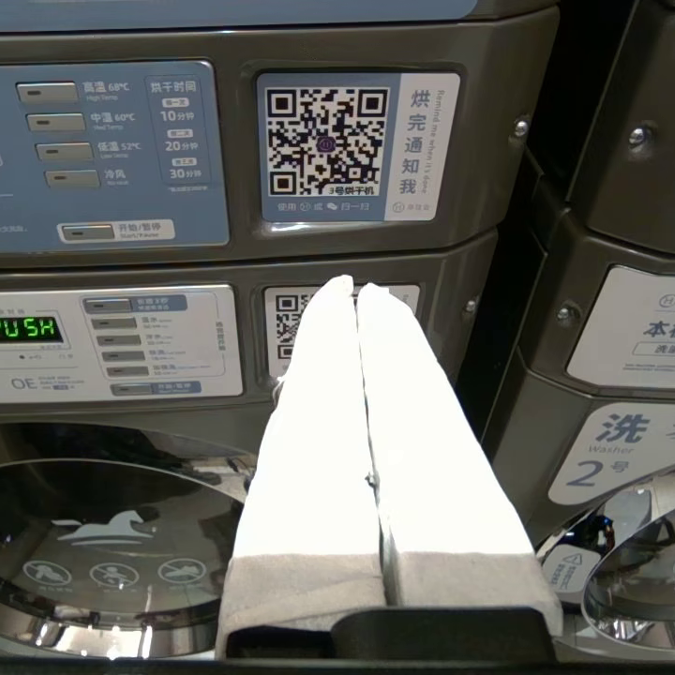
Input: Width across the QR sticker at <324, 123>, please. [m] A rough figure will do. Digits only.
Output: 0.06
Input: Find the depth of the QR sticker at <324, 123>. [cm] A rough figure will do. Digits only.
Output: 31
